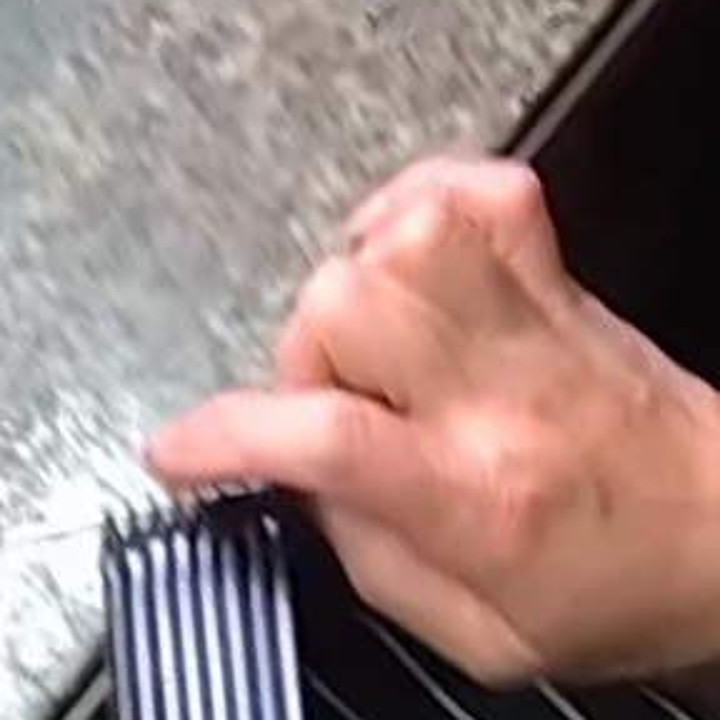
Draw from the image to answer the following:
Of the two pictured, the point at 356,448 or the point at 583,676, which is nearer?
the point at 356,448

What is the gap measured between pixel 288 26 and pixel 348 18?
0.01 m

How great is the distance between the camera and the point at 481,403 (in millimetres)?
276

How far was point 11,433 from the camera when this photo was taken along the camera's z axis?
0.30 m

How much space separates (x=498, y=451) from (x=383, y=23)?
10.8 cm

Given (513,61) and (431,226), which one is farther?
(513,61)

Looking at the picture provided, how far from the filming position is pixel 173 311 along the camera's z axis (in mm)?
306

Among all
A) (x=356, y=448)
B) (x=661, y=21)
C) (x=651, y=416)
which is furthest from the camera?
(x=661, y=21)

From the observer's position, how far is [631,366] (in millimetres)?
298

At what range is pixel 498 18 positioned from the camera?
32.3 cm

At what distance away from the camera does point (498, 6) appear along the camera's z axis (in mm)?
324

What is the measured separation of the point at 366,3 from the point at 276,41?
0.072ft

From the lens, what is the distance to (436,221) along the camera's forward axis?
27.6 cm

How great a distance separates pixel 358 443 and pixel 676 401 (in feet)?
0.26

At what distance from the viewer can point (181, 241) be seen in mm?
310

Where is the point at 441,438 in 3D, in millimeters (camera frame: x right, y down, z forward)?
(15, 15, 271)

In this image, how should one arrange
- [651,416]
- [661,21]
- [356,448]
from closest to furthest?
[356,448], [651,416], [661,21]

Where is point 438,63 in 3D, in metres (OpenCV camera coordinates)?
(0.017, -0.066, 0.321)

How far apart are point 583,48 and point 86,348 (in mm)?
129

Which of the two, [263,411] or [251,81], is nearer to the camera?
[263,411]

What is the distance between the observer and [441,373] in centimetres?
27.4

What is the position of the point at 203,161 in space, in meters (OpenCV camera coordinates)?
(-0.034, -0.044, 0.315)

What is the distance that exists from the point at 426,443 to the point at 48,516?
0.08 meters
